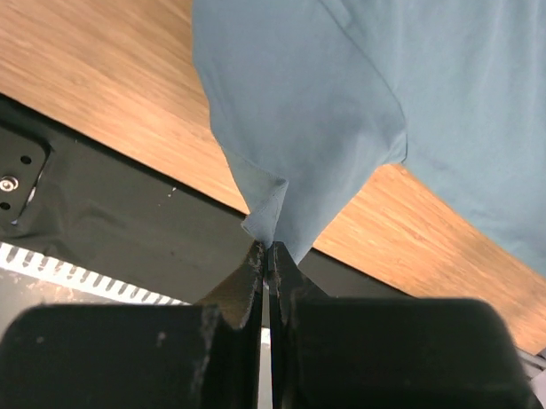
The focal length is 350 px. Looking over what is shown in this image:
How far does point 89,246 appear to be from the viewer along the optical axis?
0.904 ft

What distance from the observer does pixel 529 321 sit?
0.501 meters

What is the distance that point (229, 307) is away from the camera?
0.265ft

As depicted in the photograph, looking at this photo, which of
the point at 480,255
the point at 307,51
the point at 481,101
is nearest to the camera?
the point at 307,51

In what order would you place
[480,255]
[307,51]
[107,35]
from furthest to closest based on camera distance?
[480,255] → [307,51] → [107,35]

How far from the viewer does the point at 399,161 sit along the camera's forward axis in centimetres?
30.4

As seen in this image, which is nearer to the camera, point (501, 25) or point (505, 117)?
point (501, 25)

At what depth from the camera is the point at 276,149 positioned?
263 mm

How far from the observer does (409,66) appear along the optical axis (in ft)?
0.862

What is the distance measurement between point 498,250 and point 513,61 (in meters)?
0.223

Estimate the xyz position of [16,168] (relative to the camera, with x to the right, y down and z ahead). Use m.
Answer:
(-0.174, -0.025, 0.236)

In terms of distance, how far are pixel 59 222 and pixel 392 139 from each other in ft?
0.875

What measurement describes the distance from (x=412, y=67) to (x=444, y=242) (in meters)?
0.199

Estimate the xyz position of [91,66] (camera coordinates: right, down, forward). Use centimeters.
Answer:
(-11.4, -8.7, 21.9)

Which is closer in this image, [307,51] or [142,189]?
[307,51]

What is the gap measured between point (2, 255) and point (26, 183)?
0.069 meters

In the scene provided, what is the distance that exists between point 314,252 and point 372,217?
0.065 metres

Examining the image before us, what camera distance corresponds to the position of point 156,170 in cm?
26.3

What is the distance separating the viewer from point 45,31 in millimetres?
205

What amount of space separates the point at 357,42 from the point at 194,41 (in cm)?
11.3

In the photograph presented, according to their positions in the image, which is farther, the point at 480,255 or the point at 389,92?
the point at 480,255

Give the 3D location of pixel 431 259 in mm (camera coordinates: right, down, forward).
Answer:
(175, 61, 383)

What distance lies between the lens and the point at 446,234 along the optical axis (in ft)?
1.209
